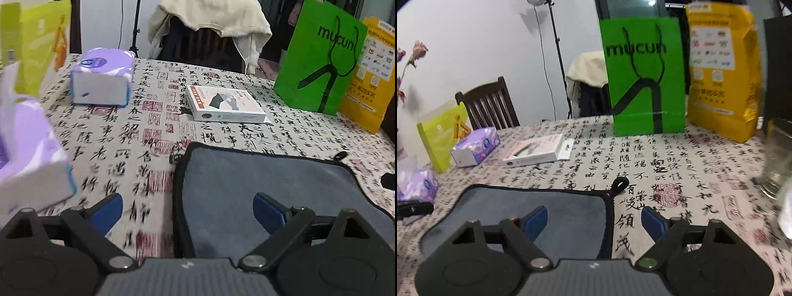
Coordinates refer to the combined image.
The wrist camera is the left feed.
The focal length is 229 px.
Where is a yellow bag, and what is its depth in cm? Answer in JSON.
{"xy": [379, 70], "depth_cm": 43.2}
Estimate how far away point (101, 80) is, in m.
0.330
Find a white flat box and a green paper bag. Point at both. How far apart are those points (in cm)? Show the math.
White flat box: pixel (224, 102), depth ≈ 39.9 cm
Green paper bag: pixel (321, 55), depth ≈ 43.0 cm
Gap in the image plane ≈ 26.9 cm
Depth gap = 43.0 − 39.9 = 3.1 cm
Total distance = √(gap in the image plane² + depth gap²) = √(26.9² + 3.1²) = 27.1 cm
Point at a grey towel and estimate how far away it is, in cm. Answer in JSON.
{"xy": [266, 176], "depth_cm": 27.7}
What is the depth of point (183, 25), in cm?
113.1
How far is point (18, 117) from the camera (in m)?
0.191
